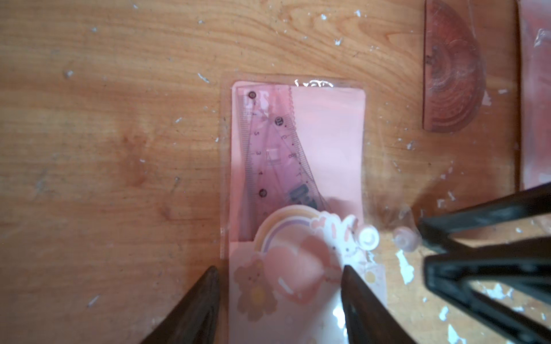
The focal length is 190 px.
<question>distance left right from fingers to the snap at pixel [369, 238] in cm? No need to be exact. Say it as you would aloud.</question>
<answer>right by five centimetres</answer>
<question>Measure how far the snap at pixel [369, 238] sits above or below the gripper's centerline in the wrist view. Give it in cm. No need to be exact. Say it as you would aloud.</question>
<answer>up by one centimetre</answer>
